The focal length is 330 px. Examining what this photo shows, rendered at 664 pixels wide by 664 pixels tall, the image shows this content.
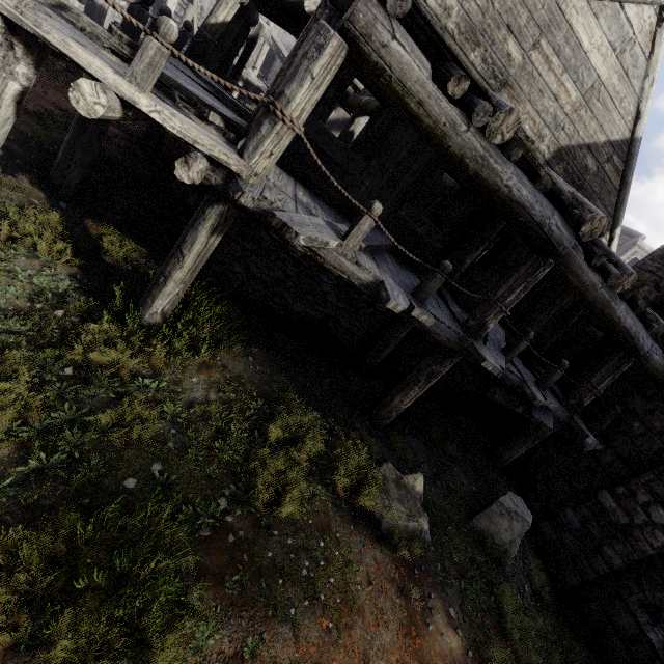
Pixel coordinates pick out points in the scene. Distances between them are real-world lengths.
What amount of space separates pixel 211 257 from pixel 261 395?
304cm

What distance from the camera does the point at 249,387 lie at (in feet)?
18.6

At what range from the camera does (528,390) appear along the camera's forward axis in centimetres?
682

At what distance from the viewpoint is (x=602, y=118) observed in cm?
667

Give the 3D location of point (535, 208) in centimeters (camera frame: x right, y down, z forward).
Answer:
(300, -183, 489)

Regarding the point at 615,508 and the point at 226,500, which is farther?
the point at 615,508

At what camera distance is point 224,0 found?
318 inches

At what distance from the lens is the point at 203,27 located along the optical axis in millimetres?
8312

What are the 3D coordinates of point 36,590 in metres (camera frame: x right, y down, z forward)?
(-2.21, 1.94, 2.49)

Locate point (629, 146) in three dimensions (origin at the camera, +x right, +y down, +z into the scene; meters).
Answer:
(6.29, -3.92, 7.02)

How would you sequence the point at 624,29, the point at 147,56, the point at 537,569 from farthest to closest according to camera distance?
the point at 537,569 → the point at 624,29 → the point at 147,56

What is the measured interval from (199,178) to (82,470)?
328 centimetres

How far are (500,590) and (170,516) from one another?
533cm

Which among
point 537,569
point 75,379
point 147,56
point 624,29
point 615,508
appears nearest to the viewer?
point 147,56

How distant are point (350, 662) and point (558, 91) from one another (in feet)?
30.9

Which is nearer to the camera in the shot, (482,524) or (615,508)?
(482,524)

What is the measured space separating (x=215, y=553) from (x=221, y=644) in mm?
736

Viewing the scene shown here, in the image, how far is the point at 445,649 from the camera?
4.06 meters

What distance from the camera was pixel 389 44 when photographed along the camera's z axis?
3623 millimetres

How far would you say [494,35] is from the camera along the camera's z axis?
575cm

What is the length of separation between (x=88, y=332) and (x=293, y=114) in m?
3.84

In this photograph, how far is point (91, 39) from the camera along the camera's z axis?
454 centimetres
